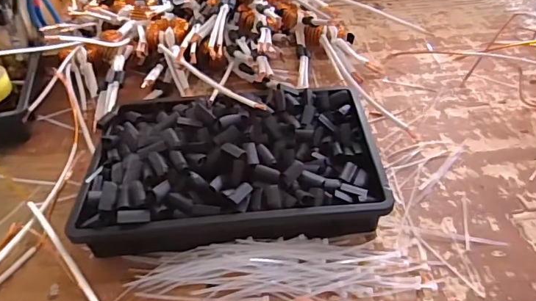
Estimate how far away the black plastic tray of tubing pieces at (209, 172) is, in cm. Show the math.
Edge pixels: (66, 223), (393, 194)
True span ≈ 43.4 cm
Span in the image = sqrt((393 - 66)^2 + (223 - 194)^2) = 328 px
Focal length ≈ 440 px
Depth = focal length * true span / span in the image = 440 * 43.4 / 328 = 58.2 cm
